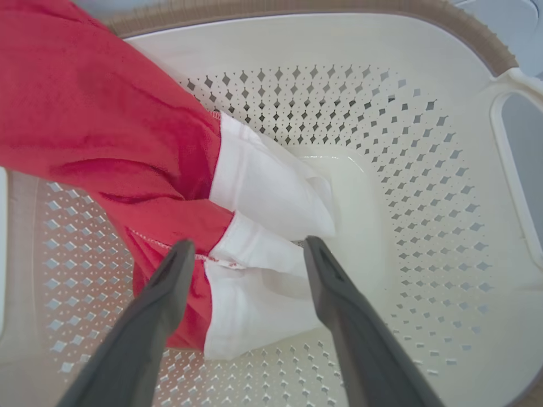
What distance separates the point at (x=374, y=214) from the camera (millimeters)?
Maybe 261 mm.
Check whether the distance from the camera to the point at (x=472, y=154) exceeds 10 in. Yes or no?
no
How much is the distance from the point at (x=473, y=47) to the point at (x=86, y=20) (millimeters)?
~199 mm
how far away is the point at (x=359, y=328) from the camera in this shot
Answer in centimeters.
Its depth is about 6.3 cm.
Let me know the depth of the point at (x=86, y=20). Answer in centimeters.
That's 12.4 cm.
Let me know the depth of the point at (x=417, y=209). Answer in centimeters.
It's roughly 21.6 cm from the lens.
